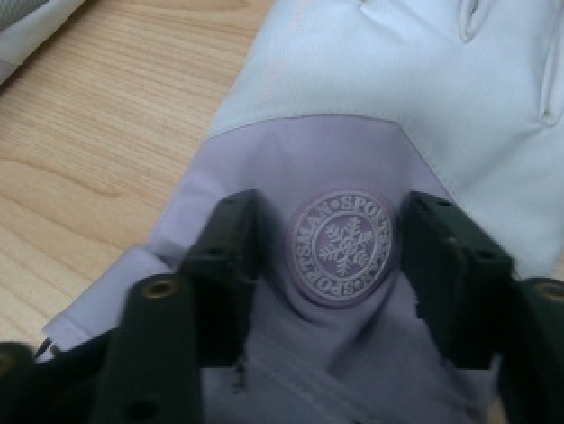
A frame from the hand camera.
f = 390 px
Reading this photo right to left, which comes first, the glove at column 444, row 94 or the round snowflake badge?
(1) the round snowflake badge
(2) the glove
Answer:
2
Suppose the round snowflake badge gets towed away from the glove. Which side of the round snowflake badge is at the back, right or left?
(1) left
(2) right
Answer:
2
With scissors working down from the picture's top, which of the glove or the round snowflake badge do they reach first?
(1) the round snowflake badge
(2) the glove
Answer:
2
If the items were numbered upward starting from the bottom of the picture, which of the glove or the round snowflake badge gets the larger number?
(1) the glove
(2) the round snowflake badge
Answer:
1
